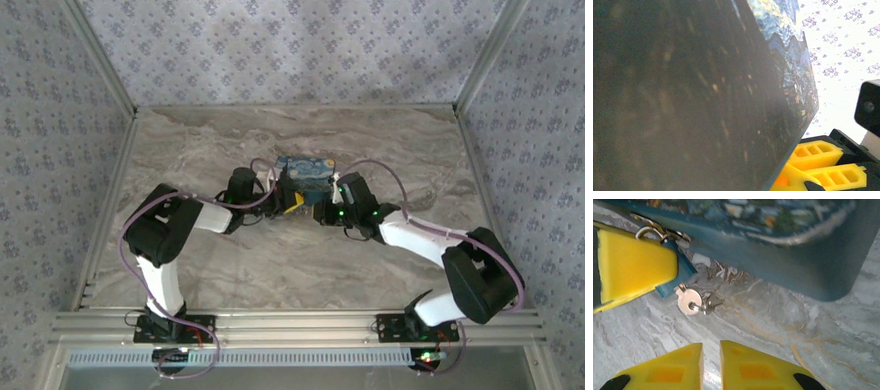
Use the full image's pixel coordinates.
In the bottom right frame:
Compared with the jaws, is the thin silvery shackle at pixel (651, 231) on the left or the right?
left
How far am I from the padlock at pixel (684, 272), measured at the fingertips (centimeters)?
4.3
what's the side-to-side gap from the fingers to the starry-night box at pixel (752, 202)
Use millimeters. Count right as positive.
+11
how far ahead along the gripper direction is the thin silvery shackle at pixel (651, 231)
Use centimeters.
4.4
